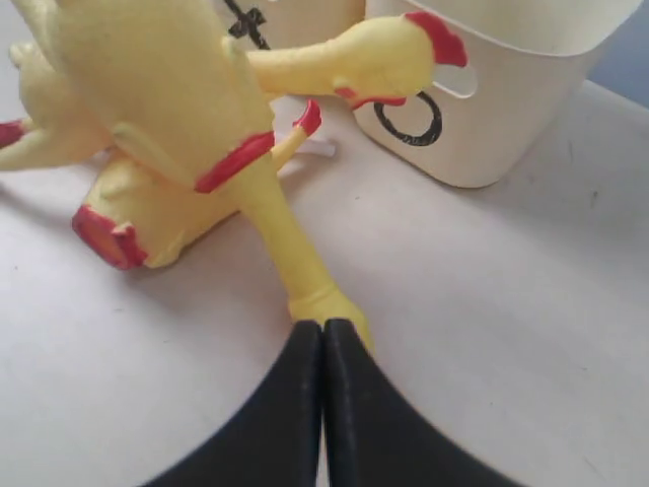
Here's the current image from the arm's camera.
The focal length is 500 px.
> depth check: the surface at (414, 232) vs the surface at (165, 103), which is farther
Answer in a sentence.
Between the surface at (414, 232) and the surface at (165, 103), the one lying at greater depth is the surface at (414, 232).
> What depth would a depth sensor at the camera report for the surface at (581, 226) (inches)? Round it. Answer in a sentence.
Looking through the camera, the surface at (581, 226) is about 16 inches away.
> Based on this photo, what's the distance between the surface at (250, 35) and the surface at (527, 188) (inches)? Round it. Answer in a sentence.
The surface at (250, 35) and the surface at (527, 188) are 11 inches apart.
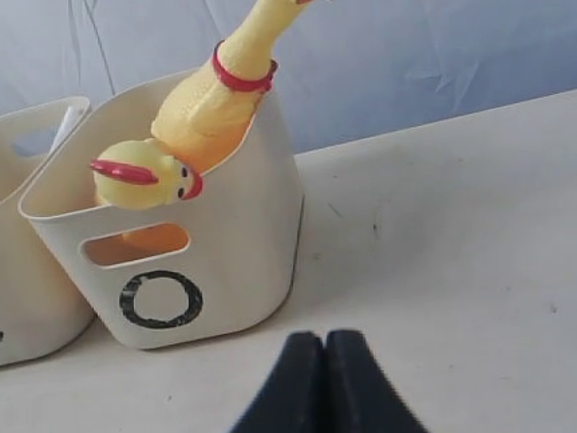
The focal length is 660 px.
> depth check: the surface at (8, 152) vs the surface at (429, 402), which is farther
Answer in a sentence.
Between the surface at (8, 152) and the surface at (429, 402), the one lying at greater depth is the surface at (8, 152).
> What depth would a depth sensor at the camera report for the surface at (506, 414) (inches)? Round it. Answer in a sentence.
Looking through the camera, the surface at (506, 414) is about 15 inches away.
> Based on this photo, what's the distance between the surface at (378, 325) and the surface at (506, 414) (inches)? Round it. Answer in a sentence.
The surface at (378, 325) and the surface at (506, 414) are 5 inches apart.
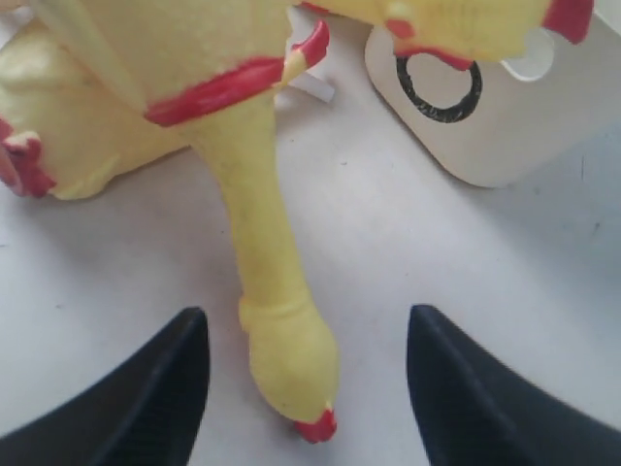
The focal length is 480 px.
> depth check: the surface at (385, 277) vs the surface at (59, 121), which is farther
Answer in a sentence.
Between the surface at (385, 277) and the surface at (59, 121), the one lying at greater depth is the surface at (385, 277).
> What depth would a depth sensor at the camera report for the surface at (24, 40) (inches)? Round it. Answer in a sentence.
Looking through the camera, the surface at (24, 40) is about 8 inches away.
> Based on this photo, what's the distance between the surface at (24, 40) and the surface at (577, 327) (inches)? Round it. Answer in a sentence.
The surface at (24, 40) and the surface at (577, 327) are 14 inches apart.
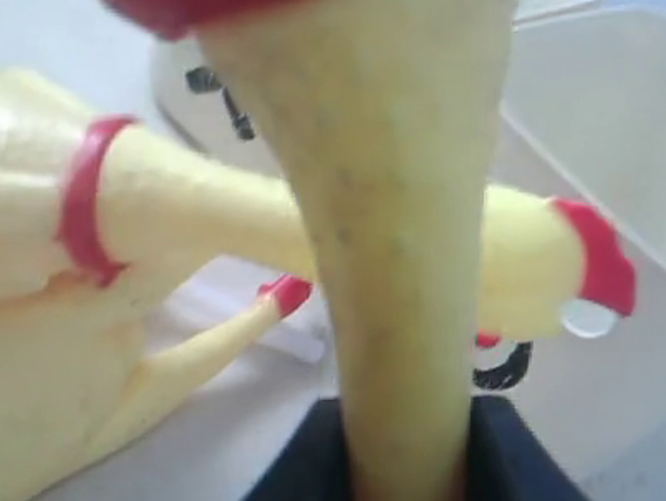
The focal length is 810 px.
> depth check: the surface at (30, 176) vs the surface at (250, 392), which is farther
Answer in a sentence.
Between the surface at (30, 176) and the surface at (250, 392), the one lying at greater depth is the surface at (250, 392).
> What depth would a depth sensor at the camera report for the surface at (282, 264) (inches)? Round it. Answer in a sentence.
Looking through the camera, the surface at (282, 264) is about 10 inches away.
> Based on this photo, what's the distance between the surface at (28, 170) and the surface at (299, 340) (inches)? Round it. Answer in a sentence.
The surface at (28, 170) and the surface at (299, 340) are 7 inches apart.
